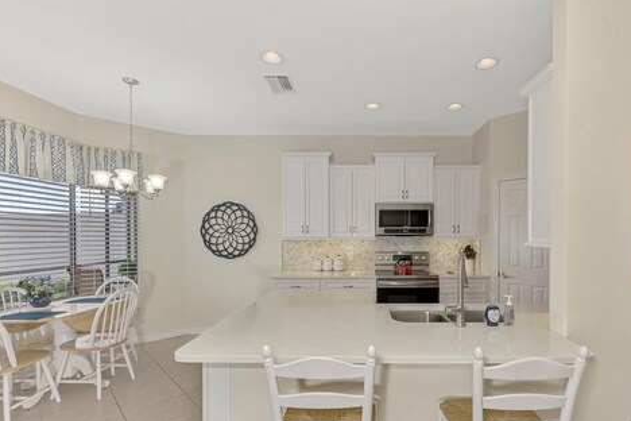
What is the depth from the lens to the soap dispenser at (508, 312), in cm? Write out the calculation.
Edges: (508, 294), (508, 325)
Real span across the line of sight ≈ 17.8 cm
Span in pixels = 325 - 294 = 31 px
Focal length ≈ 360 px
Distance = focal length * real span / span in pixels = 360 * 17.8 / 31 = 206.7 cm
